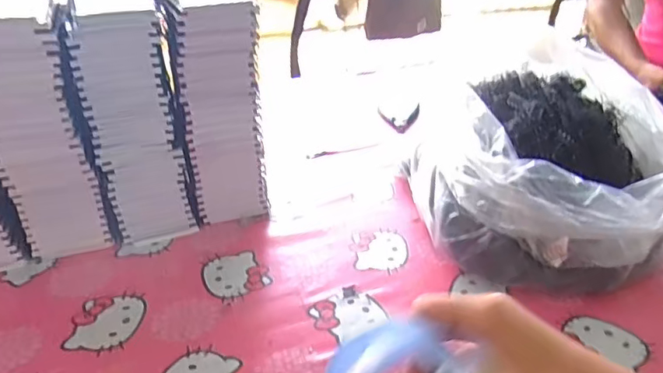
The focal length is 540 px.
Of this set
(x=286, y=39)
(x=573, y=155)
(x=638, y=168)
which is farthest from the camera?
(x=286, y=39)

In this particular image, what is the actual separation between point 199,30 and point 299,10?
121.9 cm

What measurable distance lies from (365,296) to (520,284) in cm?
17.7

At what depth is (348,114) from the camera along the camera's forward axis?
108.3 centimetres

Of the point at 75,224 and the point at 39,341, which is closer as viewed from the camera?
the point at 39,341

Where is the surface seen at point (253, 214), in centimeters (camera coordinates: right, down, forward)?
(-10.5, 3.9, 74.6)

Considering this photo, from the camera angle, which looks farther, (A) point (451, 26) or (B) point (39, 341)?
(A) point (451, 26)

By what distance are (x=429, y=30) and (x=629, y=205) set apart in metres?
1.48

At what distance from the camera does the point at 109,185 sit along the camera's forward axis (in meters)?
0.67

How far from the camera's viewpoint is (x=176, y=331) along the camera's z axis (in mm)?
572

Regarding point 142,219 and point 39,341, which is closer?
point 39,341

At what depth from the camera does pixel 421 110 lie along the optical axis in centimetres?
106.7

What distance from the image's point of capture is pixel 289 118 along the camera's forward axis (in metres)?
1.07

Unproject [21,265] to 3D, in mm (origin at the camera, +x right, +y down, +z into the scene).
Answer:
(-374, 96, 676)

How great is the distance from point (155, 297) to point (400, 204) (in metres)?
0.35

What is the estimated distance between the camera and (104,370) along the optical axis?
0.53 m

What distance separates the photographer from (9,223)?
25.60 inches

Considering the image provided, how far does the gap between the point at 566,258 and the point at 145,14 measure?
0.52 m

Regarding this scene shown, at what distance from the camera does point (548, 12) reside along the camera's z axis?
7.098 ft

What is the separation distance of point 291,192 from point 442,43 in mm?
1293

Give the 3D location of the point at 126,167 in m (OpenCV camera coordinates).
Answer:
(-0.244, -0.022, 0.666)

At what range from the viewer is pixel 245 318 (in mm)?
589

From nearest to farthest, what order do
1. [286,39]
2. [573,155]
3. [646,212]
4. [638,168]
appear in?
[646,212] < [573,155] < [638,168] < [286,39]
